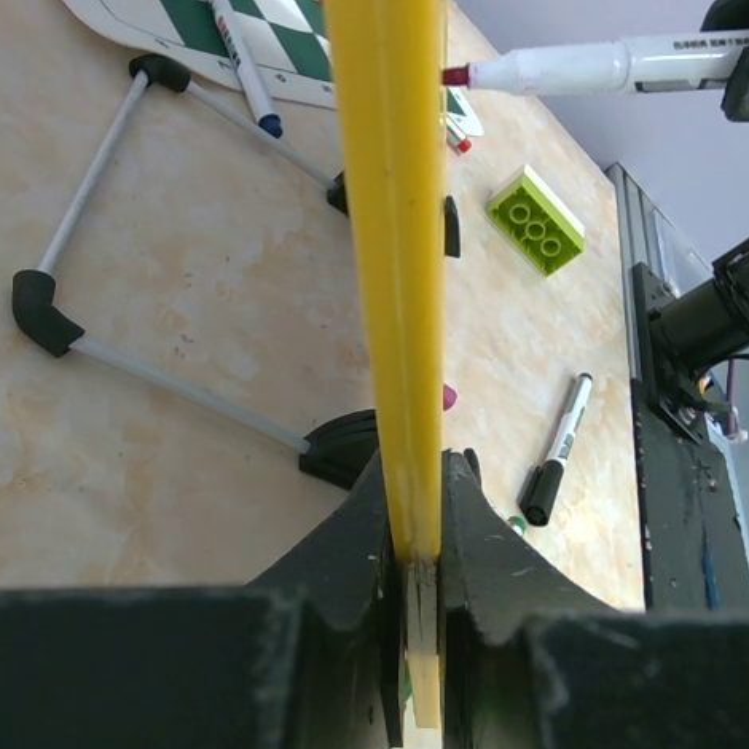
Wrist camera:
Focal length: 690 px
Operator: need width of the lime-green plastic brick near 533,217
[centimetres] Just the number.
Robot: 4
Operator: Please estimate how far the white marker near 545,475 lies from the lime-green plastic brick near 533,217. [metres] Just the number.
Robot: 0.20
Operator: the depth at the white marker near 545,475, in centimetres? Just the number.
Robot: 34
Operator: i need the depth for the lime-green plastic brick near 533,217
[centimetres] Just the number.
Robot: 47
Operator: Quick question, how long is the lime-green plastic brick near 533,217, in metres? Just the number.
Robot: 0.07
